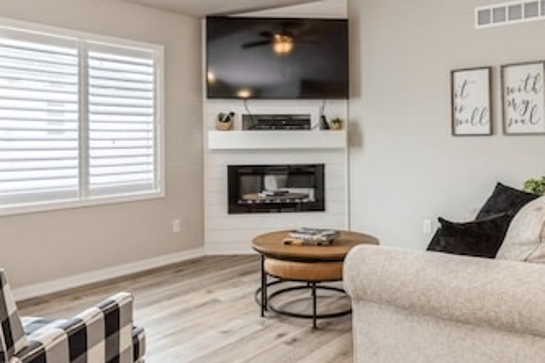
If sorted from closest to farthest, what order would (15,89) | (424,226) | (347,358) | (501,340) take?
1. (501,340)
2. (347,358)
3. (15,89)
4. (424,226)

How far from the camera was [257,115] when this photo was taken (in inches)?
216

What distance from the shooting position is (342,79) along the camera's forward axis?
5.38 metres

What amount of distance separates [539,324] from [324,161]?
3760 mm

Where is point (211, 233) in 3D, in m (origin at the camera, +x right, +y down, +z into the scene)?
(-0.66, 0.56, 5.61)

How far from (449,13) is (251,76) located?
6.76ft

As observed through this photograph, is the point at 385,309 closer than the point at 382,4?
Yes

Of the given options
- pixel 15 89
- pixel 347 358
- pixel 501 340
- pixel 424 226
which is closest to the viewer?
pixel 501 340

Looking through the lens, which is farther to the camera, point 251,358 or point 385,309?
point 251,358

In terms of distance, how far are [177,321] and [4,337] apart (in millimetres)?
2212

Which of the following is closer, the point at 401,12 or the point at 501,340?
the point at 501,340

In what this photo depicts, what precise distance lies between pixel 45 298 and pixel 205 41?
9.68 feet

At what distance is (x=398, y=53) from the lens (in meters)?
5.12

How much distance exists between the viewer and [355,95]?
5.50m

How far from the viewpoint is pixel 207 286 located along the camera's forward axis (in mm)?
4421

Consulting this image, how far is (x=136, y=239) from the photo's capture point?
5.00 m

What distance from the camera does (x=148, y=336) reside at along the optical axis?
3.33 metres

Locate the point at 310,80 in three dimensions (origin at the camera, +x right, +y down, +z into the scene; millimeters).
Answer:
(405, -1077, 5366)

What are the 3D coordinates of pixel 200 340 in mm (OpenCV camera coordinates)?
(-450, 1001, 3241)

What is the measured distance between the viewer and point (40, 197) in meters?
4.26

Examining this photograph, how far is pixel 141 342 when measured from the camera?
6.97 feet

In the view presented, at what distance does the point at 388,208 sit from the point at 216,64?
236 cm

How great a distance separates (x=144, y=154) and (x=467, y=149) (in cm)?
311
